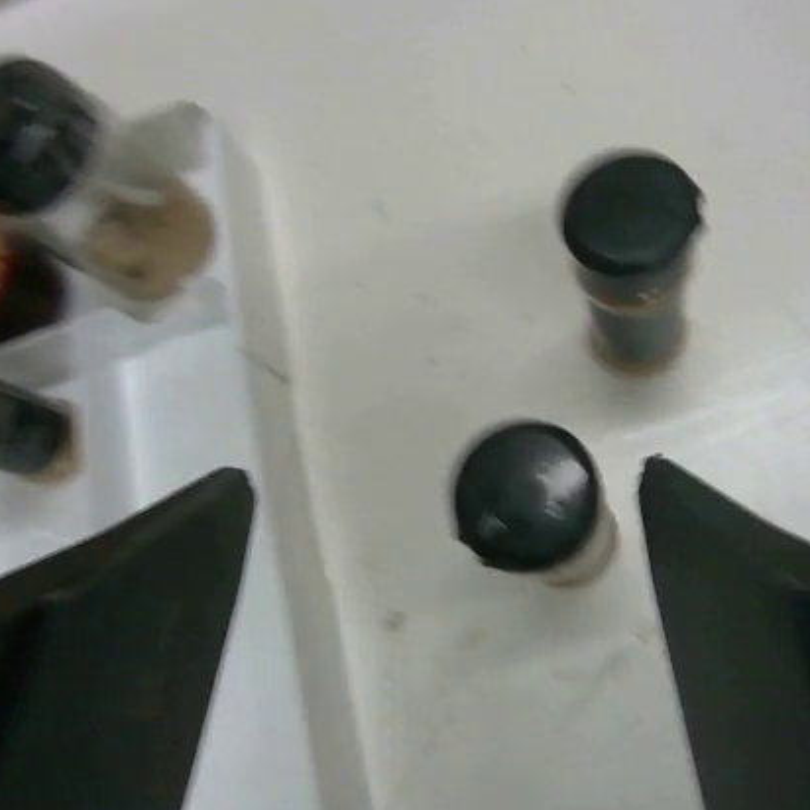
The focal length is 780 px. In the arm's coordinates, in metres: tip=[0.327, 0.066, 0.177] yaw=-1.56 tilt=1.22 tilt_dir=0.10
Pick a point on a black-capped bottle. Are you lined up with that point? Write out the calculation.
Black-capped bottle: at (533, 514)
Going straight down, the gripper lands at: (499, 522)
Gap right in the picture ≈ 0.009 m
Gap up in the picture ≈ 0.002 m
Picture right, in the arm's axes = (cos(yaw), sin(yaw)) = (cos(-1.56), sin(-1.56)) = (0.011, -1.000)
Picture up, in the arm's axes = (-sin(yaw), cos(yaw)) = (1.000, 0.011)
Move = gap right * picture right + gap up * picture up = 0.009 * (0.011, -1.000) + 0.002 * (1.000, 0.011) = (0.002, -0.009) m
Goal = tip + move = (0.327, 0.066) + (0.002, -0.009) = (0.329, 0.057) m
Length of the move = sqrt(0.002^2 + (-0.009)^2) = 0.009 m
Lined up (within 0.02 m)? 0.009 < 0.02, so yes
